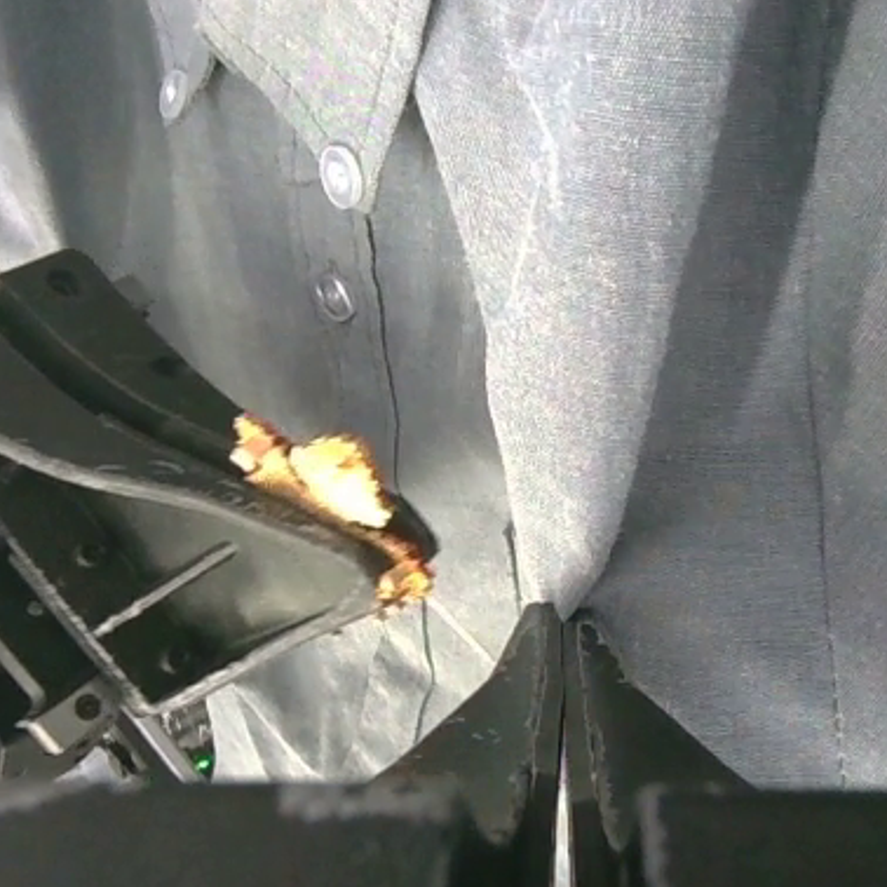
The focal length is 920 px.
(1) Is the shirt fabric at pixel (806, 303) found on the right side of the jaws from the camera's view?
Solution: yep
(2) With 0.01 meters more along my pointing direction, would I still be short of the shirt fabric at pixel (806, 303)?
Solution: yep
